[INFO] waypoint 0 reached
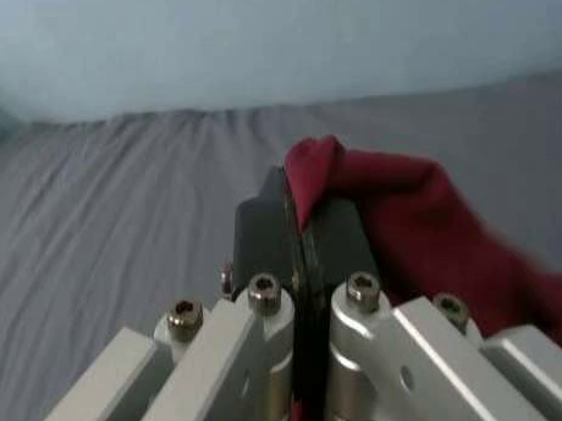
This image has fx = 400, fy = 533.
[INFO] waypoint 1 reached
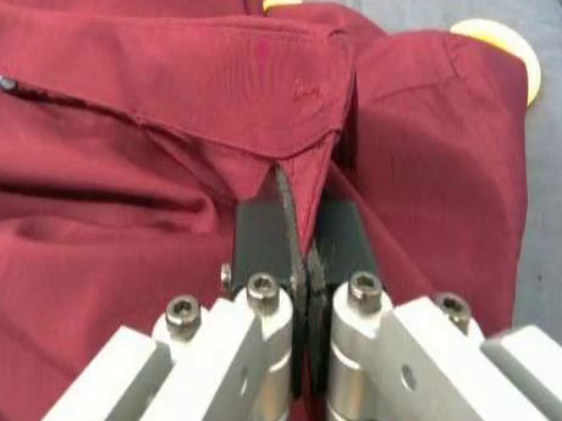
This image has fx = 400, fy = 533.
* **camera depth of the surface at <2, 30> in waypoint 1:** 19.6 cm
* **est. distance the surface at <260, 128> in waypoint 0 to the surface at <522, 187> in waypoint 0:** 33.9 cm
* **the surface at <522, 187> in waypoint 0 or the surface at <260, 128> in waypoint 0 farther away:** The surface at <260, 128> in waypoint 0
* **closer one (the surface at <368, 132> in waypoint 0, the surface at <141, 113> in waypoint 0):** The surface at <368, 132> in waypoint 0
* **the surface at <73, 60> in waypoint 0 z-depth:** 72.6 cm
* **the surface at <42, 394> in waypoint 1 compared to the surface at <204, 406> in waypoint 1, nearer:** The surface at <204, 406> in waypoint 1
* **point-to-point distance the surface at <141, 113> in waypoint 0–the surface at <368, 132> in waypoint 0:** 46.8 cm
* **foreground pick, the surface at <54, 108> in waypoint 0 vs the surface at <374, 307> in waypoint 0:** The surface at <374, 307> in waypoint 0
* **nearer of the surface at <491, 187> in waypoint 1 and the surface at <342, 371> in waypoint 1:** The surface at <342, 371> in waypoint 1
